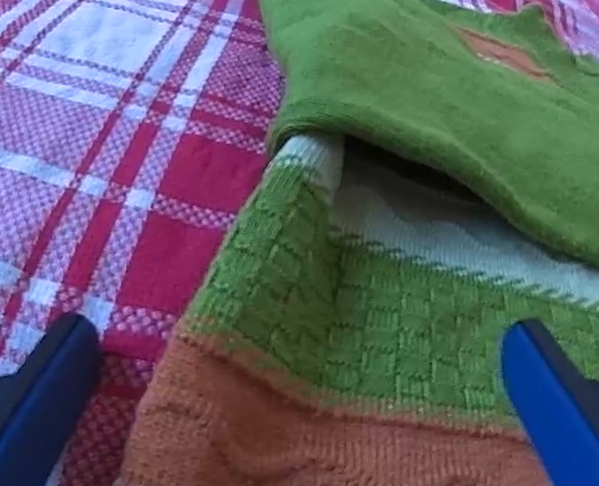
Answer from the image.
the spot at column 422, row 304 camera distance: 14 centimeters
the spot at column 111, row 182 distance to camera: 14 centimeters
range offset the spot at column 254, row 7 behind the spot at column 309, row 323: 12 centimeters
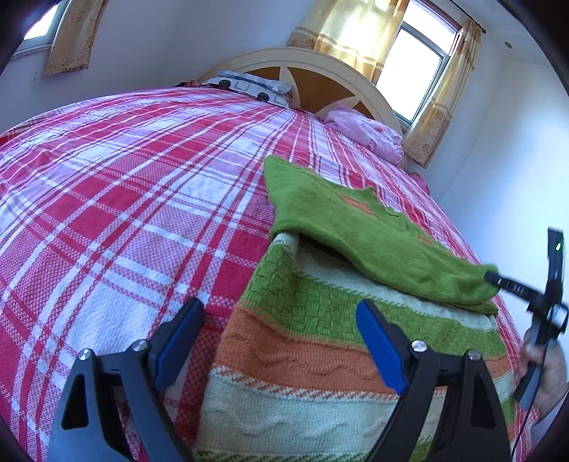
the spot at column 236, row 274 camera distance: 14 centimeters
the spot at column 376, row 311 distance to camera: 10 centimeters
range offset the spot at column 228, row 69 behind the spot at column 338, row 300: 110 centimeters
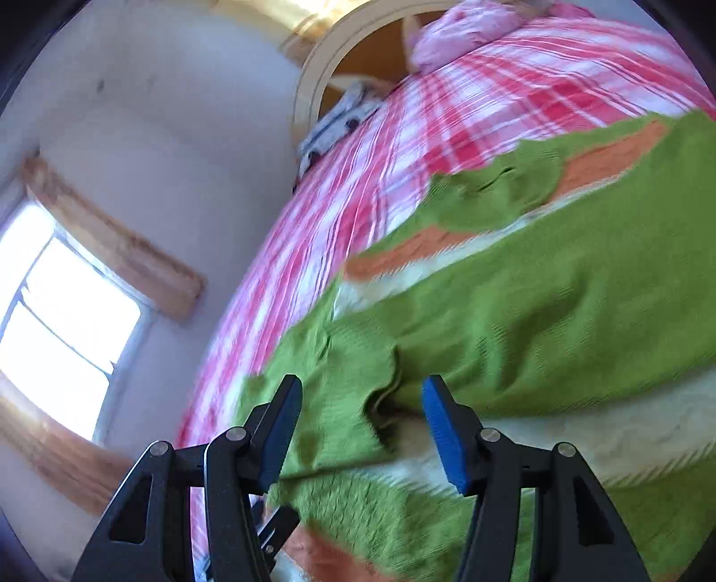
the spot at column 498, row 281 camera distance: 14 centimeters
the spot at column 158, row 383 distance to camera: 123 centimeters
range offset the spot at column 146, row 275 behind the spot at column 291, row 240: 53 centimeters
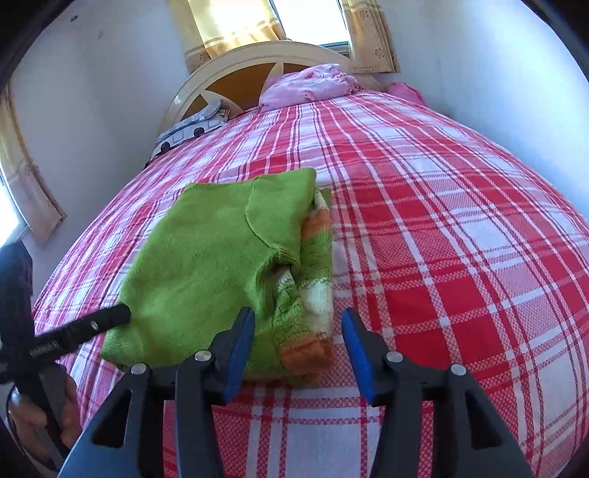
the spot at column 187, row 97 camera distance: 127 centimeters
the spot at column 303, row 233 distance to camera: 20 centimeters
range offset the spot at column 133, row 99 behind the spot at column 254, row 289: 106 centimeters
